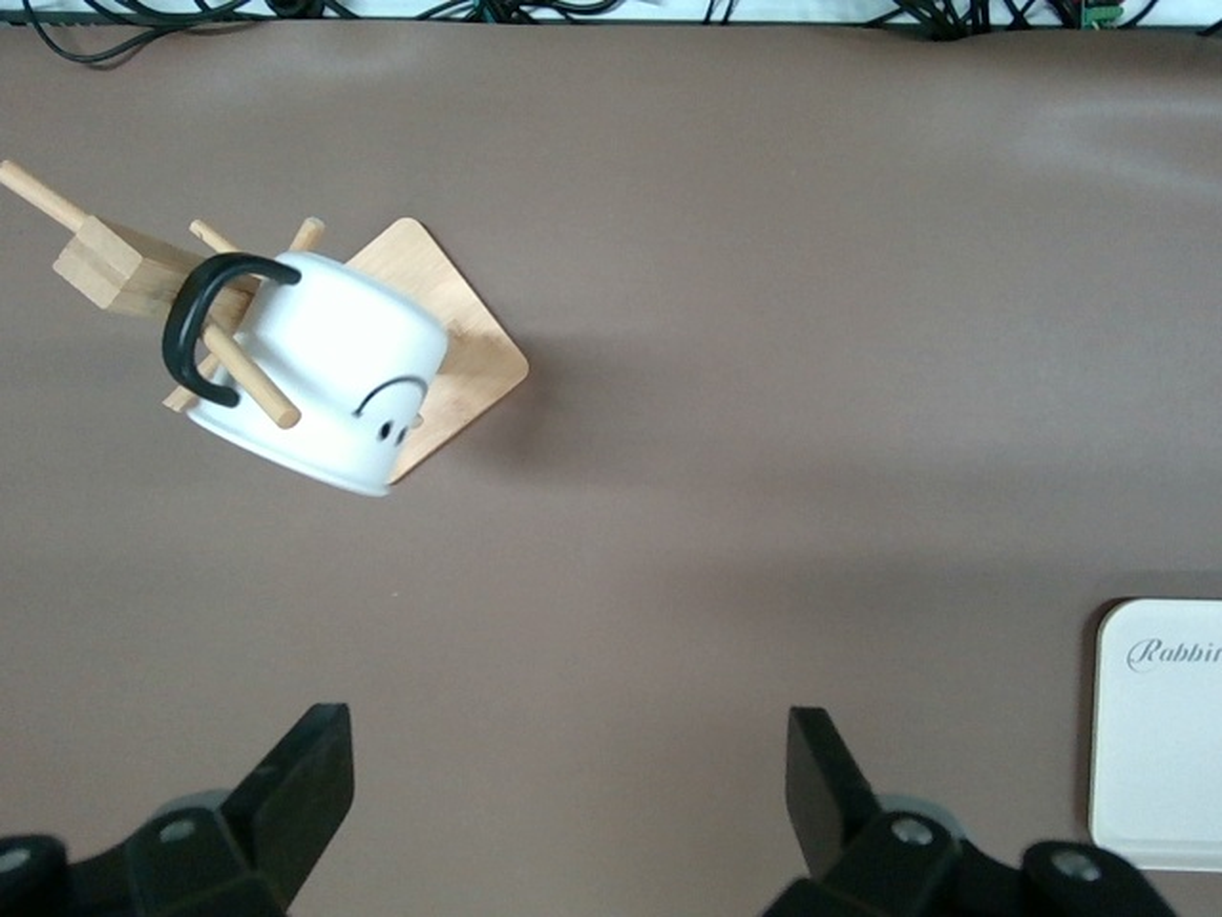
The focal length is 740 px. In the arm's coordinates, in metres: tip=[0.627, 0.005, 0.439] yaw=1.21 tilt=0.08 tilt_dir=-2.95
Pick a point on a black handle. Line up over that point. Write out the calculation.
Black handle: at (205, 281)
Spot straight below the gripper: (629, 532)
Gap right in the picture: about -0.154 m
Gap up in the picture: about 0.134 m
Picture right, in the arm's axes = (cos(yaw), sin(yaw)) = (cos(1.21), sin(1.21)) = (0.353, 0.936)
Picture up, in the arm's axes = (-sin(yaw), cos(yaw)) = (-0.936, 0.353)
Move = gap right * picture right + gap up * picture up = -0.154 * (0.353, 0.936) + 0.134 * (-0.936, 0.353) = (-0.180, -0.097) m
New position = tip + move = (0.627, 0.005) + (-0.180, -0.097) = (0.447, -0.092) m
Distance to move = sqrt((-0.180)^2 + (-0.097)^2) = 0.204 m
Lined up to begin with (within 0.02 m)? 0.204 >= 0.02, so no
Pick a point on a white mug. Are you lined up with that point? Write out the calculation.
White mug: at (346, 344)
Spot straight below the gripper: (629, 532)
Gap right in the picture: about -0.112 m
Gap up in the picture: about 0.113 m
Picture right, in the arm's axes = (cos(yaw), sin(yaw)) = (cos(1.21), sin(1.21)) = (0.353, 0.936)
Picture up, in the arm's axes = (-sin(yaw), cos(yaw)) = (-0.936, 0.353)
Move = gap right * picture right + gap up * picture up = -0.112 * (0.353, 0.936) + 0.113 * (-0.936, 0.353) = (-0.145, -0.065) m
New position = tip + move = (0.627, 0.005) + (-0.145, -0.065) = (0.482, -0.060) m
Distance to move = sqrt((-0.145)^2 + (-0.065)^2) = 0.159 m
Lined up (within 0.02 m)? 0.159 >= 0.02, so no
